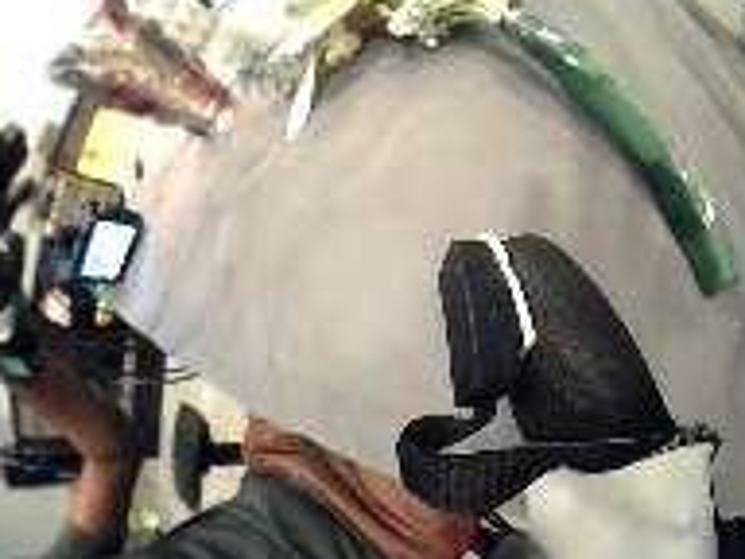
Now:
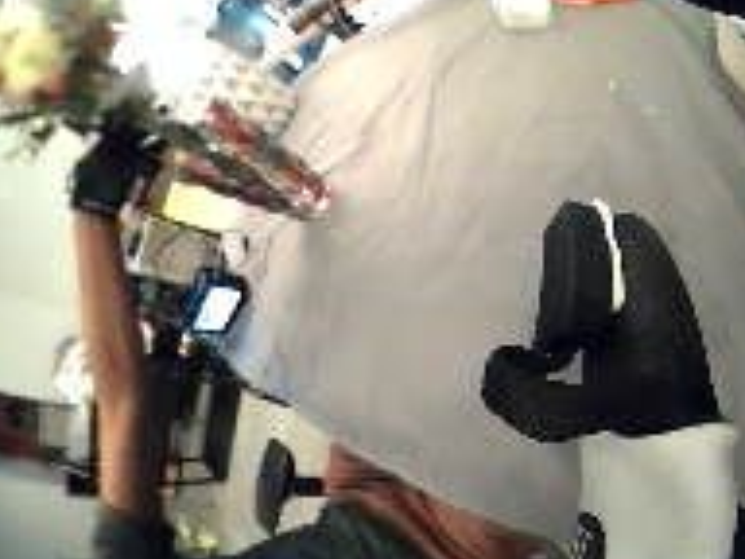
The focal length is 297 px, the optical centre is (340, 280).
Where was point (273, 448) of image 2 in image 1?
[184, 414]
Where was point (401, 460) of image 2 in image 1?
[314, 414]
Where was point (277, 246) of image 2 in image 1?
[174, 172]
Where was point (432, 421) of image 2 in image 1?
[352, 359]
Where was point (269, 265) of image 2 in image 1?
[166, 196]
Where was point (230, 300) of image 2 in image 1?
[123, 240]
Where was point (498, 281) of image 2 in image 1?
[434, 173]
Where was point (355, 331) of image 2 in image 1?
[254, 255]
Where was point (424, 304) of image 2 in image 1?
[339, 210]
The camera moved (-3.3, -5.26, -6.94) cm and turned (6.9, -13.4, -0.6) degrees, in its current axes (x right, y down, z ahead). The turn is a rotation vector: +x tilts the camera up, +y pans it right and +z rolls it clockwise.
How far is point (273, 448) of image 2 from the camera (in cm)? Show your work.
In image 1: (184, 414)
Lens distortion: too large to triangulate
Estimated depth ≈ 59.4 cm
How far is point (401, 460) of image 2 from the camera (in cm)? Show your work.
In image 1: (314, 414)
Lens distortion: too large to triangulate
Estimated depth ≈ 26.8 cm
